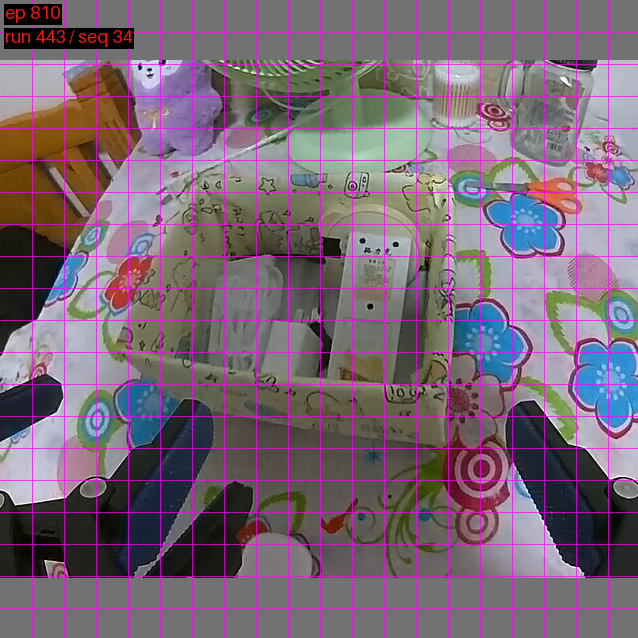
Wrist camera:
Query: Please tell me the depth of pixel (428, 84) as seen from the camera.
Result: That's 0.452 metres.
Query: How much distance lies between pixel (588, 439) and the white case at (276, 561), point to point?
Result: It comes to 0.233 metres.
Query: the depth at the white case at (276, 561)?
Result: Estimated at 0.222 metres.
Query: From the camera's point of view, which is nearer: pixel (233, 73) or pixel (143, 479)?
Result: I'd say pixel (143, 479).
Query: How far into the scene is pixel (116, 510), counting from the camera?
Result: I'd say 0.068 metres.
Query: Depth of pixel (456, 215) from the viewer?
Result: Roughly 0.352 metres.
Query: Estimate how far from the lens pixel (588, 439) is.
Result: Roughly 0.229 metres from the viewpoint.
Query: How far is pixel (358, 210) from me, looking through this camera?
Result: 0.270 metres, roughly.
